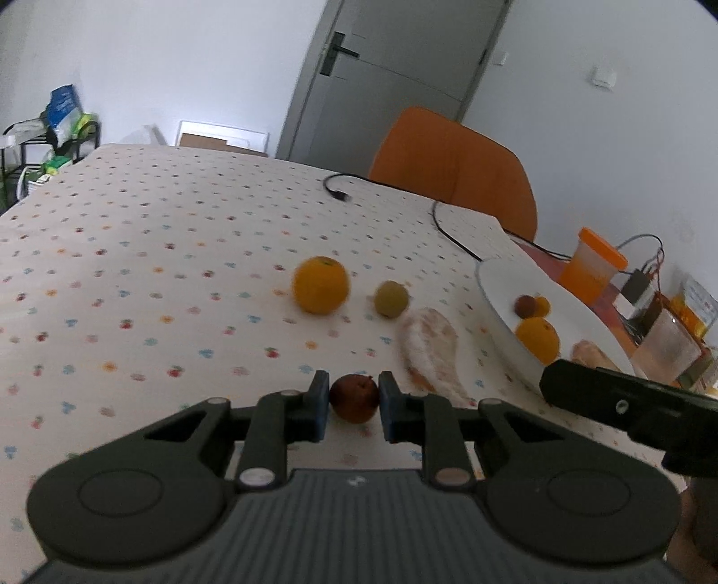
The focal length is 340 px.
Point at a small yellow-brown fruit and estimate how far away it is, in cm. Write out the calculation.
Position in the image: (390, 297)
Endpoints: (383, 315), (399, 283)
Span in pixels = √((399 − 383)² + (315 − 283)²) = 36 px
Physical span ≈ 2.7 cm
Depth = focal length × physical span ÷ span in pixels = 340 × 2.7 ÷ 36 = 25.5 cm
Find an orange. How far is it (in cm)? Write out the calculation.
Position in the image: (320, 286)
Endpoints: (318, 314), (324, 256)
Span in pixels = √((324 − 318)² + (314 − 256)²) = 58 px
Physical span ≈ 3.8 cm
Depth = focal length × physical span ÷ span in pixels = 340 × 3.8 ÷ 58 = 22.3 cm
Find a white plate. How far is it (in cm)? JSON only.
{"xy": [502, 280], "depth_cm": 32.2}
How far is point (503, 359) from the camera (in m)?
0.249
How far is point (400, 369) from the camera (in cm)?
21.1
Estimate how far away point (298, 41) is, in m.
1.201
